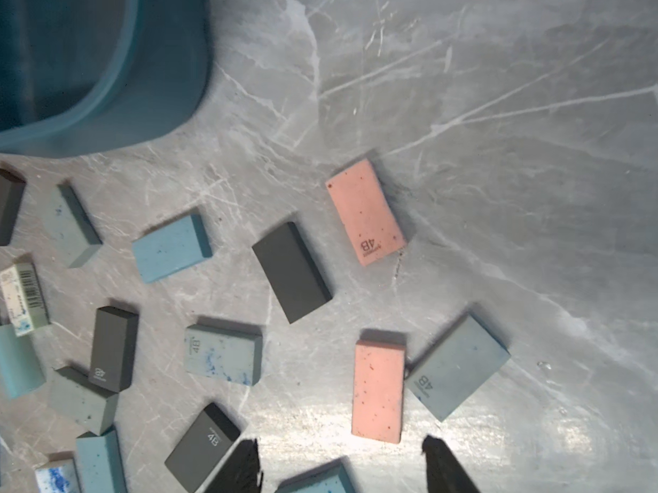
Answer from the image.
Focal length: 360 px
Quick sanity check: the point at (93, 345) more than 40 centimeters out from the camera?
no

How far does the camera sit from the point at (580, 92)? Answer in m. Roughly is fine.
0.16 meters

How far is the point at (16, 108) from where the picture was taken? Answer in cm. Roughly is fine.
24 centimeters

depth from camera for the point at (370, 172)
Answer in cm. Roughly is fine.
17 centimeters

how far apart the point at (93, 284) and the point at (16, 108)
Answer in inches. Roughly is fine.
5 inches

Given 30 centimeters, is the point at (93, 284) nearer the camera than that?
yes

